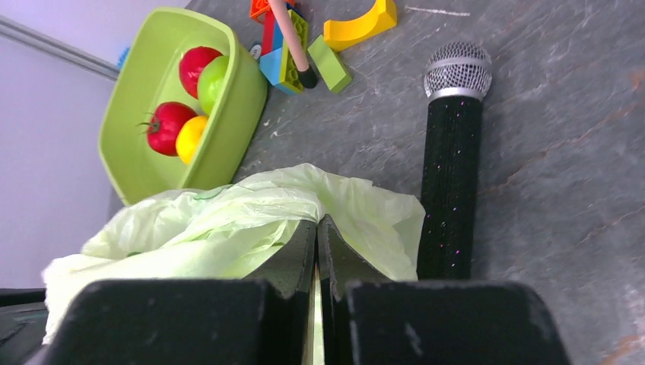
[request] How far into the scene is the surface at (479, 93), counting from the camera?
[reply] 23.6cm
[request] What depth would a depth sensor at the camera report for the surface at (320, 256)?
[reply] 10.0cm
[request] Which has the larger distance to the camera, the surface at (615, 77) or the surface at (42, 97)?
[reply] The surface at (42, 97)
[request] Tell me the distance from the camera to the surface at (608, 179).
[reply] 20.5cm
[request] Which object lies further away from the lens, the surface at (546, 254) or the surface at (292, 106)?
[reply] The surface at (292, 106)
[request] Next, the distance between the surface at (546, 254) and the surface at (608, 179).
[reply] 6.0cm
